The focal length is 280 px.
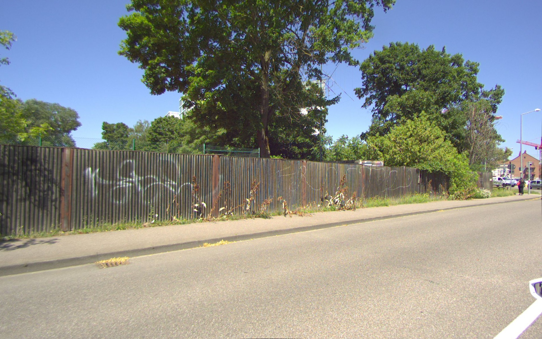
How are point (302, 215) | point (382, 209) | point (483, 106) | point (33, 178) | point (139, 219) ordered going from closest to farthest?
1. point (33, 178)
2. point (139, 219)
3. point (302, 215)
4. point (382, 209)
5. point (483, 106)

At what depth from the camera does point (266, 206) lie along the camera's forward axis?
1058cm

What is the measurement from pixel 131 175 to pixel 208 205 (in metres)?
2.47

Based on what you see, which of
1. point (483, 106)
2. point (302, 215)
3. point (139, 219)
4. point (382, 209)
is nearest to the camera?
point (139, 219)

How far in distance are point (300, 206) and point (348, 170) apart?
3751 mm

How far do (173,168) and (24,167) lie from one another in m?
3.44

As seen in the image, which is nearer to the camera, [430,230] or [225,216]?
[430,230]

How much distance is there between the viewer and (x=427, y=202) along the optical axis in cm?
1491

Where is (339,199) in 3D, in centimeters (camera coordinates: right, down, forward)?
(294, 119, 1237)

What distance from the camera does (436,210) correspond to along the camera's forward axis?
12814 mm

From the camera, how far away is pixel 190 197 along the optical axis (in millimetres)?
8801

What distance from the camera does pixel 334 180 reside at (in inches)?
505

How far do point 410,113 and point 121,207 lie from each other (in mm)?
24073

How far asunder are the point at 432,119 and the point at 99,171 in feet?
85.2

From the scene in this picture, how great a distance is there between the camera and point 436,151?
21.4 meters

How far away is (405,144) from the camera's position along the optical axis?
2401 centimetres

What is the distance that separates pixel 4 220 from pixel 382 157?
23.3 m

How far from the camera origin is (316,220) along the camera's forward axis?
9104mm

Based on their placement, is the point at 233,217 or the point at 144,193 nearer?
the point at 144,193

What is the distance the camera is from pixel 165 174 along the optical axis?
8.39 meters

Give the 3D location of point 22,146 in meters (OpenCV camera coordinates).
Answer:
(-5.85, -0.56, 6.50)

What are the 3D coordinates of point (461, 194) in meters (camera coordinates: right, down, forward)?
(13.03, 1.50, 19.21)

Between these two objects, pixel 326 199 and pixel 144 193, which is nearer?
pixel 144 193
